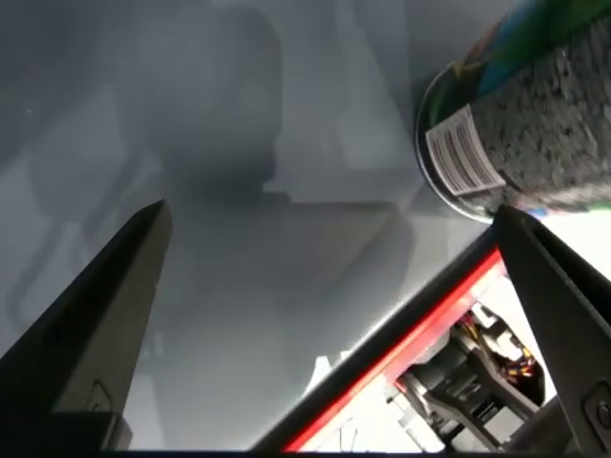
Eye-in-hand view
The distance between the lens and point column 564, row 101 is 92 mm.
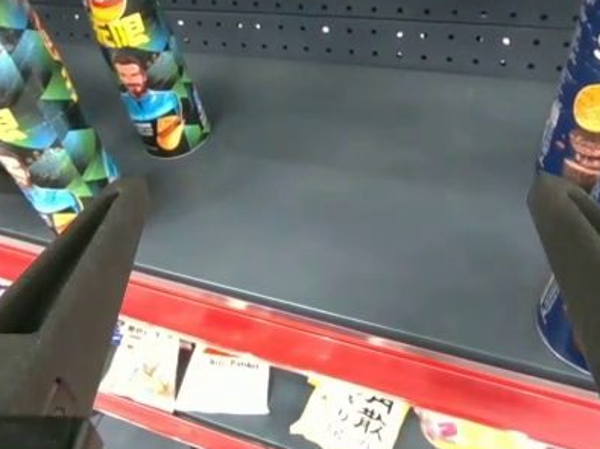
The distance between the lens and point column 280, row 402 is 713 mm.
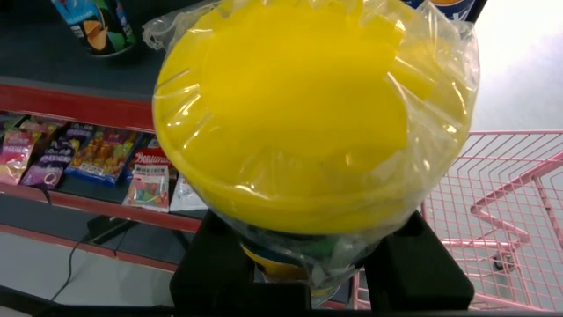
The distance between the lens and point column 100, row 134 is 832 mm.
